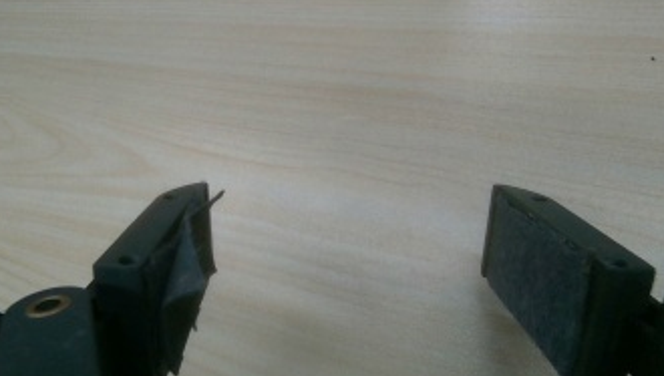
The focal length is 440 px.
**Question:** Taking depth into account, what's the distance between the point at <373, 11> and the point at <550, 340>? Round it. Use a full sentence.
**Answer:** The segment joining the point at <373, 11> and the point at <550, 340> has a length of 6 inches.

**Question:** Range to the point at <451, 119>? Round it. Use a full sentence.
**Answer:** Seen from the camera, the point at <451, 119> lies at a depth of 6 inches.

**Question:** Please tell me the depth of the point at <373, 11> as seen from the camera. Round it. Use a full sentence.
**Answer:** The point at <373, 11> has a depth from the camera of 7 inches.

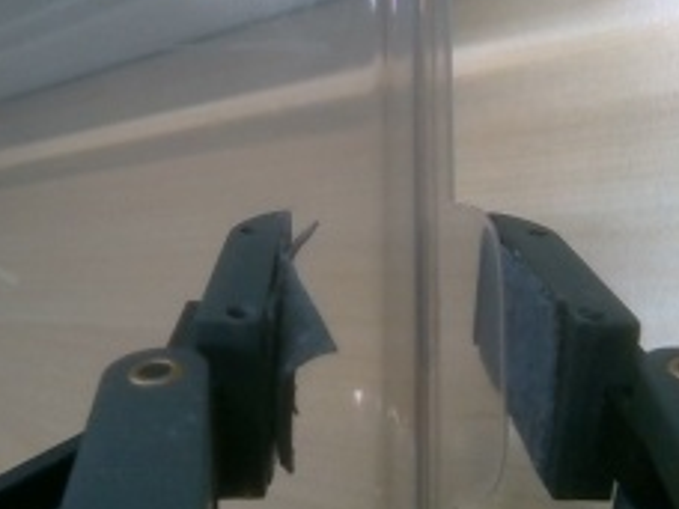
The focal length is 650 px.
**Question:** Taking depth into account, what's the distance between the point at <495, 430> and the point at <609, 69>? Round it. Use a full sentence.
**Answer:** The segment joining the point at <495, 430> and the point at <609, 69> has a length of 4 inches.

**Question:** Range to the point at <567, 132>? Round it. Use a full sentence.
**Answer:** Seen from the camera, the point at <567, 132> lies at a depth of 6 inches.

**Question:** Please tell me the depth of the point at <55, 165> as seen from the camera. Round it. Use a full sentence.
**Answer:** The point at <55, 165> has a depth from the camera of 10 inches.

